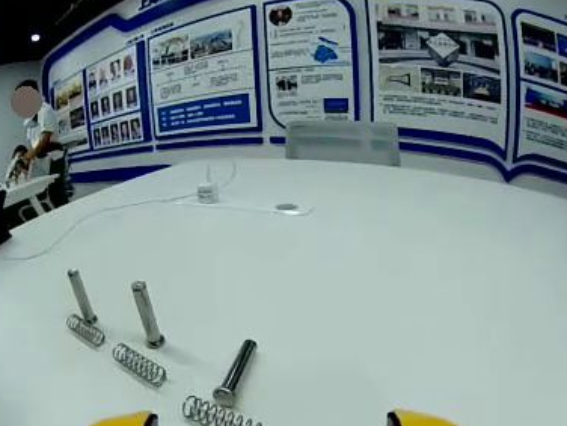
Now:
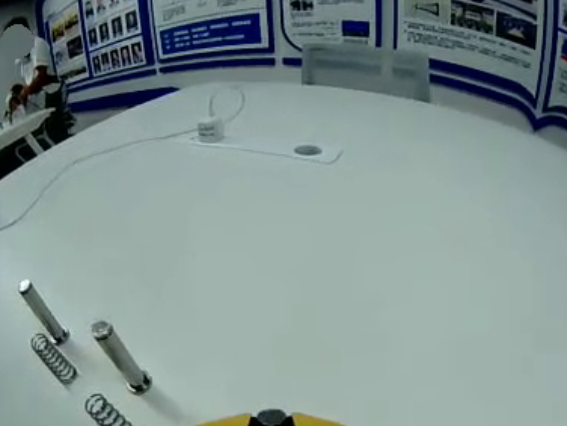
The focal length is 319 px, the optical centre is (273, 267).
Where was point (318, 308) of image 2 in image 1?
[289, 297]
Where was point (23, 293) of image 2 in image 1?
[69, 277]
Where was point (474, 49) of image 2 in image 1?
[444, 113]
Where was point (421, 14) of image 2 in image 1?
[394, 86]
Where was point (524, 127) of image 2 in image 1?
[496, 181]
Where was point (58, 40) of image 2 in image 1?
[61, 108]
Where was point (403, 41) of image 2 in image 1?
[379, 114]
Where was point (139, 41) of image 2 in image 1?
[138, 117]
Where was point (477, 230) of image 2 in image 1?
[420, 248]
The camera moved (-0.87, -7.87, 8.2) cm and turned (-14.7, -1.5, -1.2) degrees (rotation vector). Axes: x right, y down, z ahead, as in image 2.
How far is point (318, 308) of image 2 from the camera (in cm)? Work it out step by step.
In image 1: (289, 297)
Lens distortion: small
Corrected for the turn = (289, 297) rotated by (14.7, 1.5, 1.2) degrees = (298, 215)
Shift in y = 215 - 308 = -93 px
Pixels from centre = 215 - 267 = -52 px
Depth = (focal length * move down - pixels from centre * move ahead) / shift = (319 * (-7.87) - (-52) * 8.2) / (-93) = (-2510.53 - (-426.4)) / (-93) = -2084.13 / (-93) = 22.4 cm
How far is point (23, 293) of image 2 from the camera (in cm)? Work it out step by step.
In image 1: (69, 277)
Lens distortion: too large to triangulate
Depth ≈ 16.8 cm
